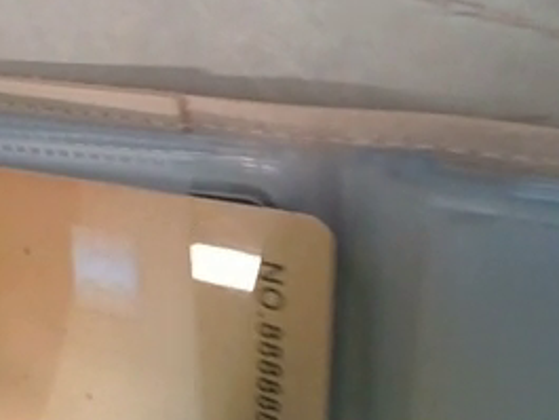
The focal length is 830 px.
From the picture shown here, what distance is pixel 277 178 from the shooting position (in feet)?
0.299

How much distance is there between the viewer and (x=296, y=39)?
0.288 ft

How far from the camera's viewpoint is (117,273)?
0.102 metres

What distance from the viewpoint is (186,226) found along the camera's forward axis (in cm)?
9.5

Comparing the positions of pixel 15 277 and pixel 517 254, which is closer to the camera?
pixel 517 254

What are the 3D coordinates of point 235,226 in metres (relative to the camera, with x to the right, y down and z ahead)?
(-0.005, 0.002, 0.092)

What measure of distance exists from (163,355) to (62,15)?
4.4cm

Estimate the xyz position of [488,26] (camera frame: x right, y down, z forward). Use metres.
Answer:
(0.019, -0.017, 0.080)

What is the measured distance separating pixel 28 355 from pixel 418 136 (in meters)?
0.064

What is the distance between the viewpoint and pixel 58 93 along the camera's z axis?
102 mm

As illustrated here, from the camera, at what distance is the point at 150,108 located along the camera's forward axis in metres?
0.097

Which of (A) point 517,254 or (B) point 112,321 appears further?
(B) point 112,321

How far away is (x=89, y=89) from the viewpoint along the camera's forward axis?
0.100 m

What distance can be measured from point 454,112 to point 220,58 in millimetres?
26

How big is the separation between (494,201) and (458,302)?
1.1 cm

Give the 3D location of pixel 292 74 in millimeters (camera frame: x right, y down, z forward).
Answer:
(1, -14, 89)

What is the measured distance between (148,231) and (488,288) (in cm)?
3.9

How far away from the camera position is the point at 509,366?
8.6 centimetres

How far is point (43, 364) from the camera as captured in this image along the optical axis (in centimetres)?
11.3

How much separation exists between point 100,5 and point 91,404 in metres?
0.053
